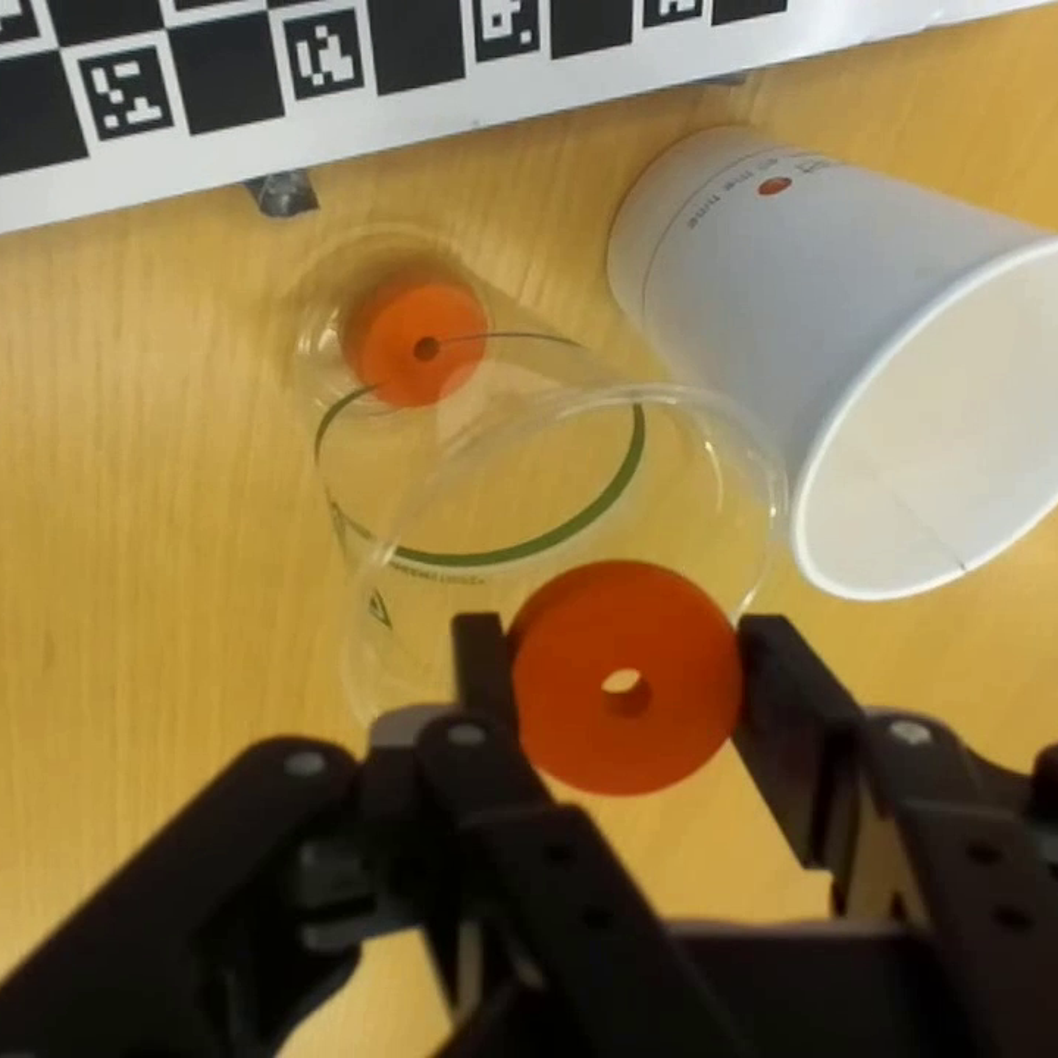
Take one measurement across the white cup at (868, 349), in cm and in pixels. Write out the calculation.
Actual span ≈ 8.5 cm
Edges: (804, 573), (915, 186)
Apparent span = sqrt((915 - 804)^2 + (573 - 186)^2) = 403 px
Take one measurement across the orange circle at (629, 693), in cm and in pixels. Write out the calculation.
Actual span ≈ 3.6 cm
Edges: (612, 562), (642, 792)
Apparent span = sqrt((642 - 612)^2 + (792 - 562)^2) = 232 px
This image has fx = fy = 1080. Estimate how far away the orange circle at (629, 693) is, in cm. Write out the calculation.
Distance = focal length * actual span / apparent span = 1080 * 3.6 / 232 = 16.8 cm
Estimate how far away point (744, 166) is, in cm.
25.7
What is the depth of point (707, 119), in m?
0.28
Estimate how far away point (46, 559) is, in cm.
28.4
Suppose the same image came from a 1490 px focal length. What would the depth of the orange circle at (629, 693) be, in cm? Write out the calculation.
Distance = focal length * actual span / apparent span = 1490 * 3.6 / 232 = 23.1 cm
